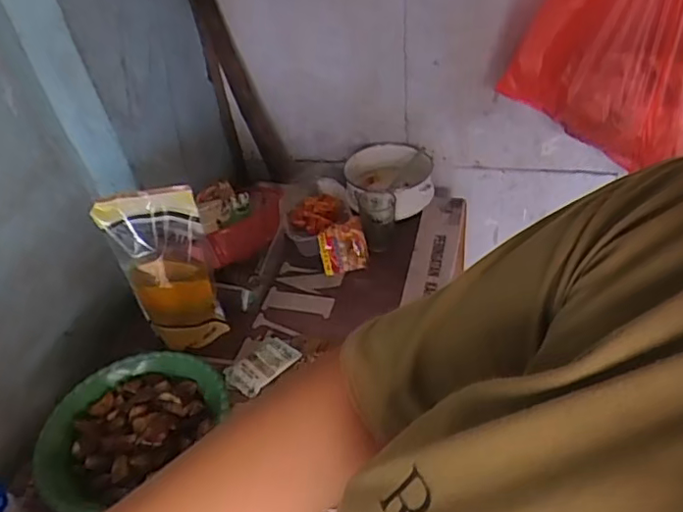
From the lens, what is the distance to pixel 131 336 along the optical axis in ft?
3.253

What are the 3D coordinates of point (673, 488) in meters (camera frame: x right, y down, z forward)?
(0.094, 0.066, 0.157)

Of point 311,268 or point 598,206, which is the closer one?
point 598,206

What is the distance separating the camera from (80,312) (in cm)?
91.1

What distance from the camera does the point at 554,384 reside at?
0.624ft

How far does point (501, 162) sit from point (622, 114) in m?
0.264

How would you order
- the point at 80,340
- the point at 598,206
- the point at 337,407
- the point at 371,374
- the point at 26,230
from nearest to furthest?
1. the point at 598,206
2. the point at 371,374
3. the point at 337,407
4. the point at 26,230
5. the point at 80,340

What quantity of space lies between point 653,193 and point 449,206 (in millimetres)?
871

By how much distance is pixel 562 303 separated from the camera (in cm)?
22.0

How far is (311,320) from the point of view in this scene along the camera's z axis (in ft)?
2.904

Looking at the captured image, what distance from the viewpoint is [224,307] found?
2.885 ft

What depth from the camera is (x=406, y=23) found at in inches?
34.90

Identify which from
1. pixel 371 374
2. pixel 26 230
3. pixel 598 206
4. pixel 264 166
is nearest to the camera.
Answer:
pixel 598 206

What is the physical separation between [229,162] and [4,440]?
648 mm

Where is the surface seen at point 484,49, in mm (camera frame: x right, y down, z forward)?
(223, -322, 881)

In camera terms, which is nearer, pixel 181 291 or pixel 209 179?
pixel 181 291

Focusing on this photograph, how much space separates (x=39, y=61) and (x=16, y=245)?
25.3 cm

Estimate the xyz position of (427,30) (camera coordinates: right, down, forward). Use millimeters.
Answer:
(139, -364, 919)

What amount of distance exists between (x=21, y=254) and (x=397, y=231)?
582 mm

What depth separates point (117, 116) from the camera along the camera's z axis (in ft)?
2.909

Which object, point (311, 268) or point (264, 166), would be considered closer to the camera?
point (311, 268)

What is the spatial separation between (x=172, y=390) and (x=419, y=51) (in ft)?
2.198

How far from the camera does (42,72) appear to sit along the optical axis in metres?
0.812
